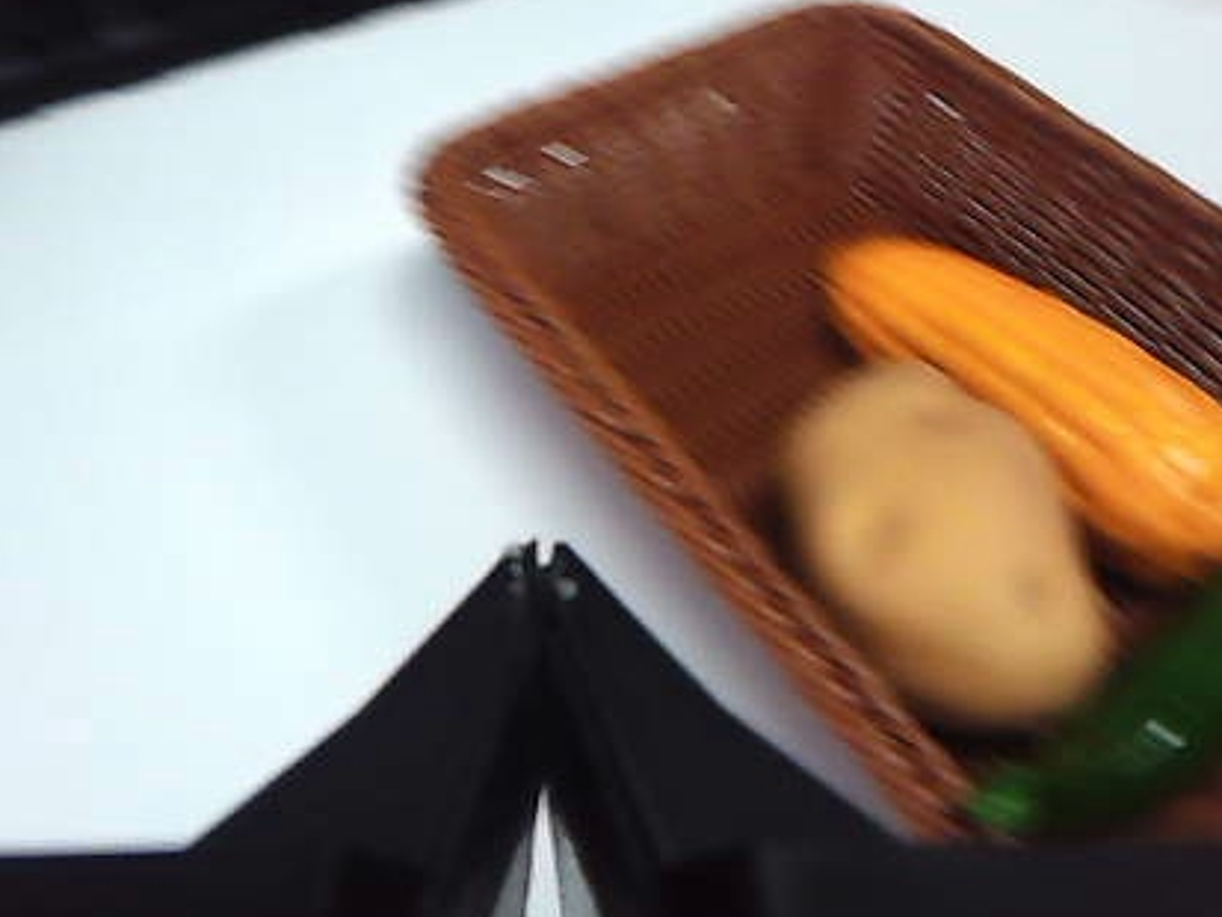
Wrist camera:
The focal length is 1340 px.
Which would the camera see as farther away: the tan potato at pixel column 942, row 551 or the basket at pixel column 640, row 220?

the basket

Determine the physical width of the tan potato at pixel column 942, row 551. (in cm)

6.2cm

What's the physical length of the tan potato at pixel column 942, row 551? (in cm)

9.1cm

